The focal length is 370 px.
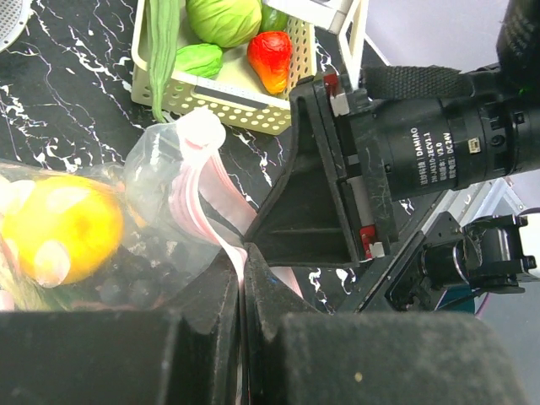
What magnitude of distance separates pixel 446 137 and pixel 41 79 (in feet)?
1.29

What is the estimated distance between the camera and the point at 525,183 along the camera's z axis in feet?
2.29

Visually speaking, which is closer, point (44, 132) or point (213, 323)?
point (213, 323)

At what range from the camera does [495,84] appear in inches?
6.61

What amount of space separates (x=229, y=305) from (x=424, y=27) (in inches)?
27.14

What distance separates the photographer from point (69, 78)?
1.265 ft

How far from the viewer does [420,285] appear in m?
0.51

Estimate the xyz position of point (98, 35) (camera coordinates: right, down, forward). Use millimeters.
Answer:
(-203, -198, 416)

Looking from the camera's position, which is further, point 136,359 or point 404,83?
point 404,83

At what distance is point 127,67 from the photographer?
421 millimetres

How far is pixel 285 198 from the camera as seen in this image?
0.19m

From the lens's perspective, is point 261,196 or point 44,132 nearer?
point 44,132

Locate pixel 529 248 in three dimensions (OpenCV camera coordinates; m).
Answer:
(0.280, 0.050, 0.409)

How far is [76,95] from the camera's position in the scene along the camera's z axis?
1.257ft

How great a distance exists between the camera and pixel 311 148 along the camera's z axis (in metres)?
0.17

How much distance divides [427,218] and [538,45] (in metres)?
0.47

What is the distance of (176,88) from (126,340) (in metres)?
0.37
